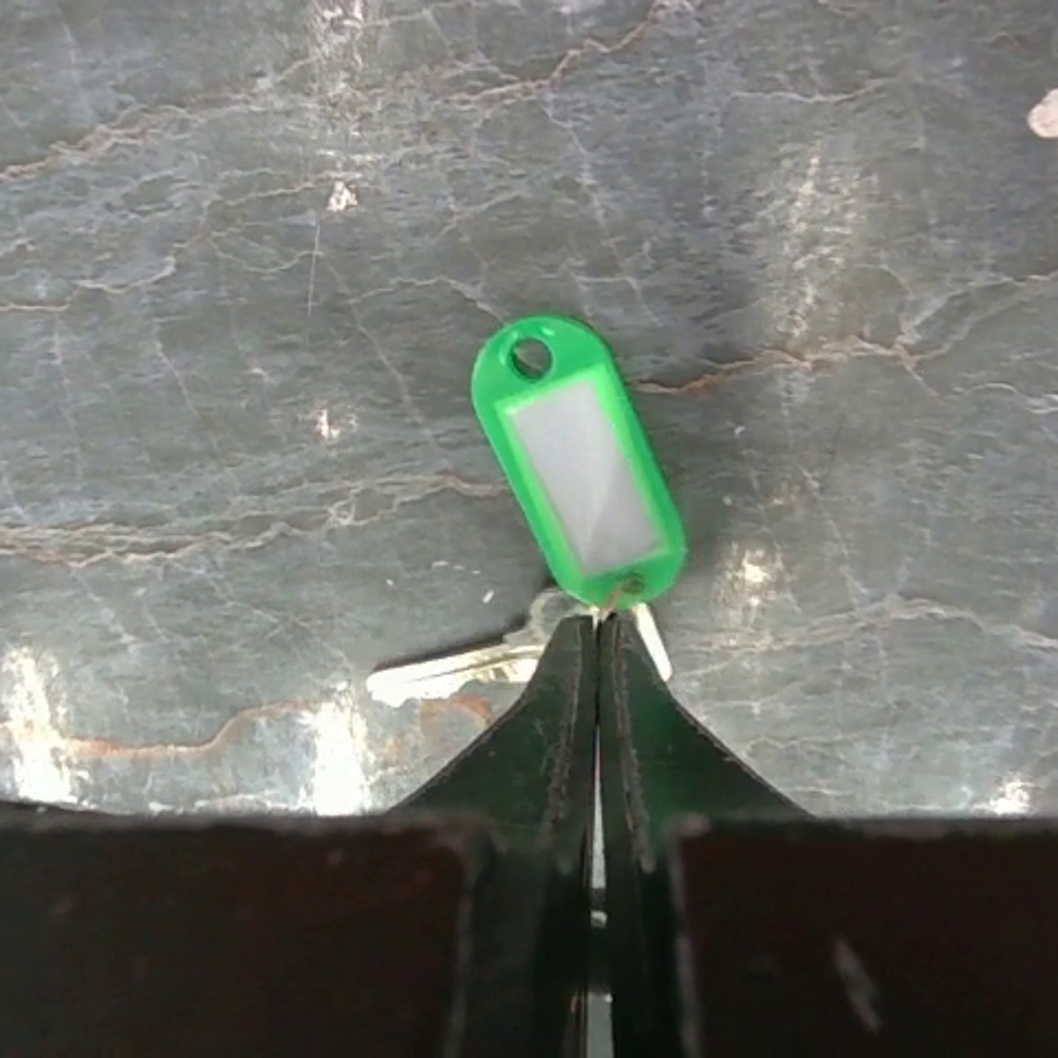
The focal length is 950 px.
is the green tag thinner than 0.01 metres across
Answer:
No.
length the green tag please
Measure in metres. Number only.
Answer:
0.048
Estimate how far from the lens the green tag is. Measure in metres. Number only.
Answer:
0.139
